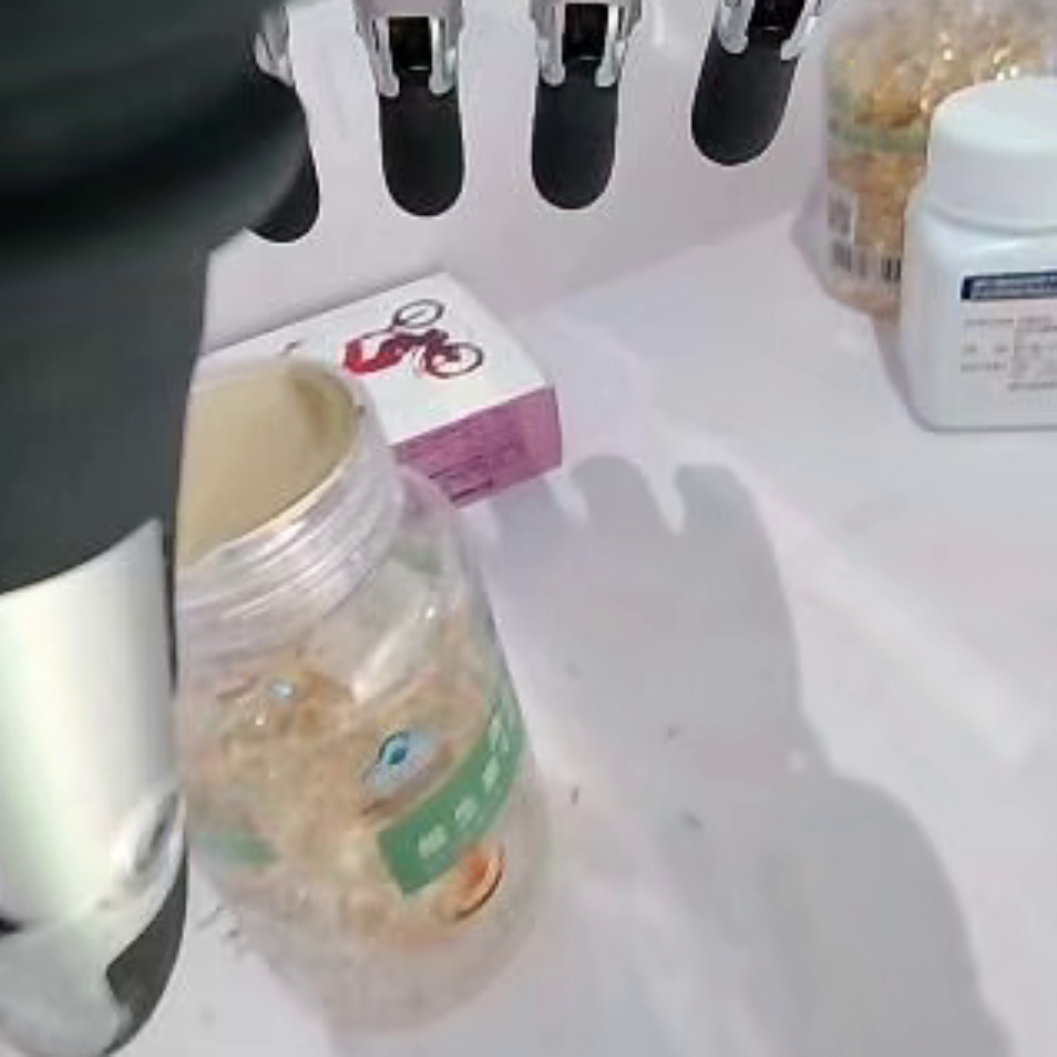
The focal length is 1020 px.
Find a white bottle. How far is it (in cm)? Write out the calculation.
Location: (1018, 237)
Edge pixels: (1020, 81), (1020, 427)
Apparent size = 427 - 81 = 346 px
Actual size ~ 7.6 cm
Distance = focal length * actual size / apparent size = 1020 * 7.6 / 346 = 22.4 cm
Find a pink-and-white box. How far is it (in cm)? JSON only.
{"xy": [463, 403], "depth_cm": 23.9}
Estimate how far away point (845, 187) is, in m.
0.270
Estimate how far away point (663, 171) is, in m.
0.300
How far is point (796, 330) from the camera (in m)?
0.280
